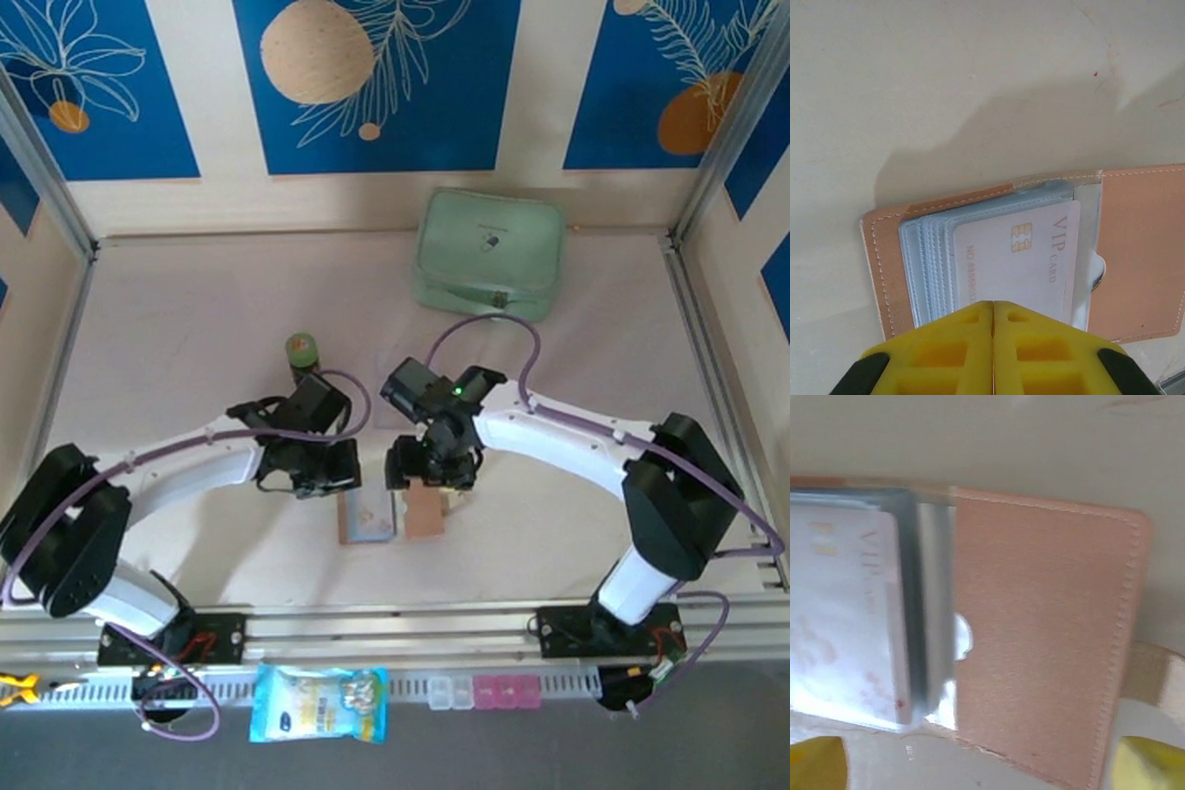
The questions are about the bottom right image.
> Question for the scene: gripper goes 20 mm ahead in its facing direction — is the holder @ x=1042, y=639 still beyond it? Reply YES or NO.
YES
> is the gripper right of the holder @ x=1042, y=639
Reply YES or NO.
NO
